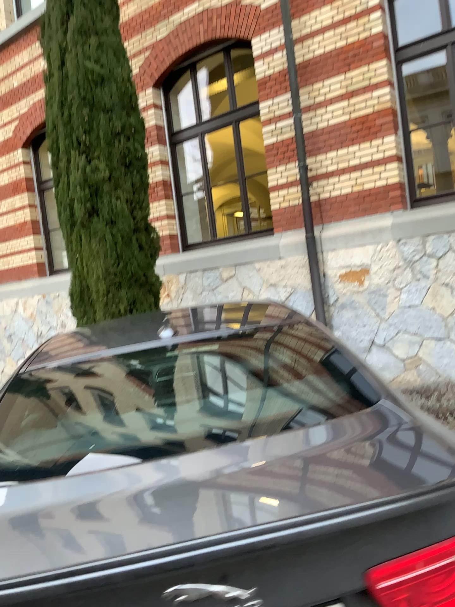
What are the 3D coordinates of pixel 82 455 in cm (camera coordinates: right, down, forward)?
(-37, 41, 132)

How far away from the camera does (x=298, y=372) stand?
1718 millimetres

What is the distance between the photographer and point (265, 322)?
1.88m

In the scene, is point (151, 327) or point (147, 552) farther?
point (151, 327)

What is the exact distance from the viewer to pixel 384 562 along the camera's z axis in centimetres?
94

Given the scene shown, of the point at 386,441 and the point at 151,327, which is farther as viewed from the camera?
the point at 151,327

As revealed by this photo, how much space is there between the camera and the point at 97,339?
78.0 inches

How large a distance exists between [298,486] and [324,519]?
0.14m

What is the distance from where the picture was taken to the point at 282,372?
5.67 ft

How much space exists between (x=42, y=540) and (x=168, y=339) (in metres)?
0.95

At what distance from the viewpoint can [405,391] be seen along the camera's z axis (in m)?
4.32

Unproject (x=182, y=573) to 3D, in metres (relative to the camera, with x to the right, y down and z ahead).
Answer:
(-0.07, 0.47, 0.85)

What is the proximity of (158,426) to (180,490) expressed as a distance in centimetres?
34

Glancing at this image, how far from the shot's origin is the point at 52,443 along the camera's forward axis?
1.45 meters

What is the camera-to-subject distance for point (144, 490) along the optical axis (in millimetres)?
1105

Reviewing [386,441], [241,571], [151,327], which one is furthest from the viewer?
[151,327]

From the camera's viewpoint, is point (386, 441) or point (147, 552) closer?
point (147, 552)

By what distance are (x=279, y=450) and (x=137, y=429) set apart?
44 cm

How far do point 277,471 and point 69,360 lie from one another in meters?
1.04

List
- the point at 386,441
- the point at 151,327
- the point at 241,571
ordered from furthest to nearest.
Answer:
the point at 151,327
the point at 386,441
the point at 241,571

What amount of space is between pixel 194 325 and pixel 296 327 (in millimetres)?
379

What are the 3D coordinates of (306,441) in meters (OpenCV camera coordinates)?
(0.20, 0.36, 1.25)

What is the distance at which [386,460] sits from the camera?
1.14 m
